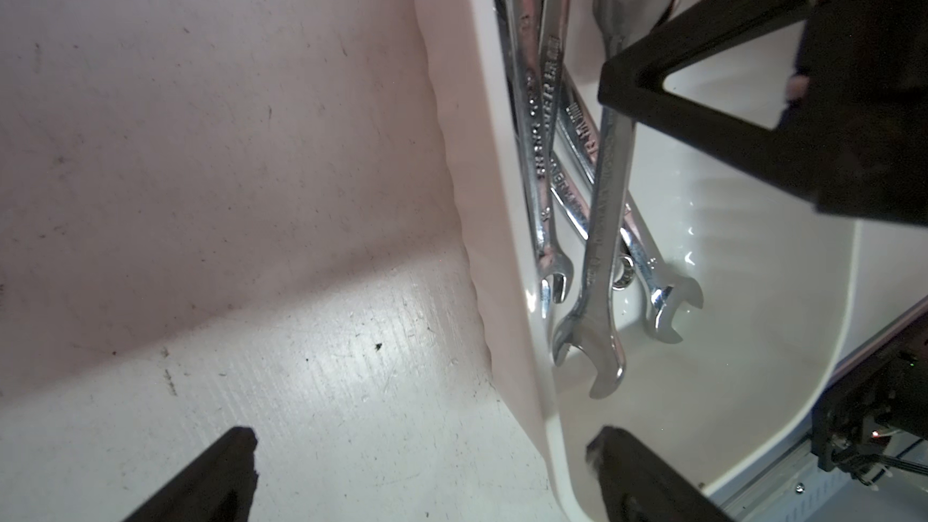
What movement along the gripper's own three axes takes its tips to the wrench located at (626, 15)?
[A] left: 85 mm / up: 101 mm / forward: 113 mm [B] left: 85 mm / down: 101 mm / forward: 113 mm [C] right: 85 mm / down: 101 mm / forward: 113 mm [D] right: 85 mm / up: 101 mm / forward: 113 mm
[D]
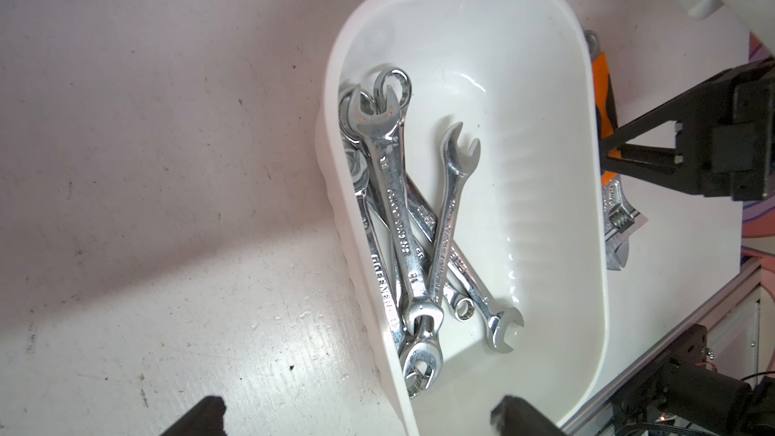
What movement along the gripper's own three axes takes its tips to the wrench located at (376, 127)?
[A] right: 9 mm / up: 71 mm / forward: 121 mm [B] right: 9 mm / down: 71 mm / forward: 121 mm
[A]
